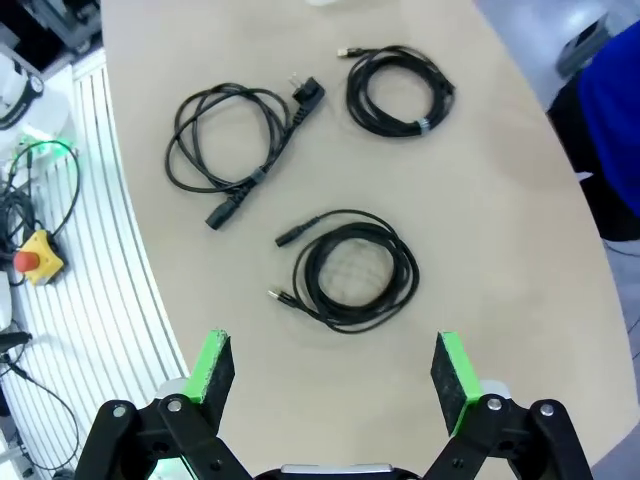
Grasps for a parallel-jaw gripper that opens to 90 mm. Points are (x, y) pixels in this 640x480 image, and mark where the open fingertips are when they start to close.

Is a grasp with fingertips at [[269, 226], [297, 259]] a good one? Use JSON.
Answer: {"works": true}

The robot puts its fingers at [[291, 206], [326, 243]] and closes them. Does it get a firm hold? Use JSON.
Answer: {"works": false, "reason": "blocked"}

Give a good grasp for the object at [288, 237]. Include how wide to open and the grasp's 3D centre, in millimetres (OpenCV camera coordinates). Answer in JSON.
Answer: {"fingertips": [[301, 217], [311, 235]], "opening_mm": 25, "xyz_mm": [-18, -24, 425]}

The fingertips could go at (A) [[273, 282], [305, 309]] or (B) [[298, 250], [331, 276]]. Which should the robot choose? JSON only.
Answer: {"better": "B", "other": "finger_hits_object"}

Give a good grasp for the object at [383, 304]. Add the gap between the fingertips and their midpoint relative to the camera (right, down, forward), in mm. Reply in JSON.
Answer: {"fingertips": [[301, 245], [337, 262]], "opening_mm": 46, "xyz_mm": [-3, 9, 422]}

